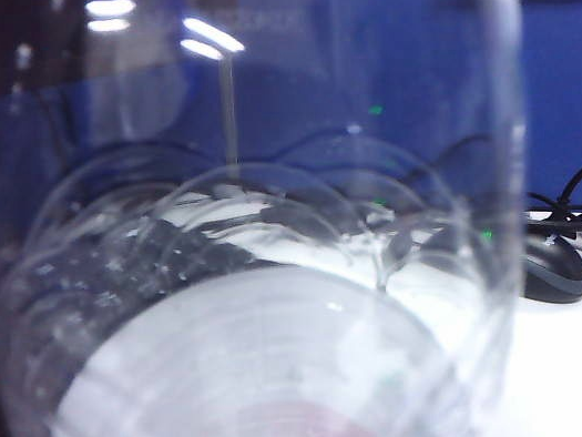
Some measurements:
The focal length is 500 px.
What's the depth of the surface at column 521, row 98 in this frame?
[A] 60.6 in [B] 19.1 in [C] 34.1 in [D] 107.8 in
B
Out of the surface at column 553, row 250 and the surface at column 531, row 166, which is closer in?
[A] the surface at column 531, row 166 [B] the surface at column 553, row 250
B
Give the depth of the surface at column 570, row 48 relative to the camera.
[A] 31.5 in [B] 17.7 in
B
does the camera sit more than 5 in from the surface at column 481, row 361
[A] No [B] Yes
B
Depth estimate for the surface at column 516, row 62, please.
[A] 95.0 in [B] 32.4 in [C] 55.5 in [D] 18.9 in
D
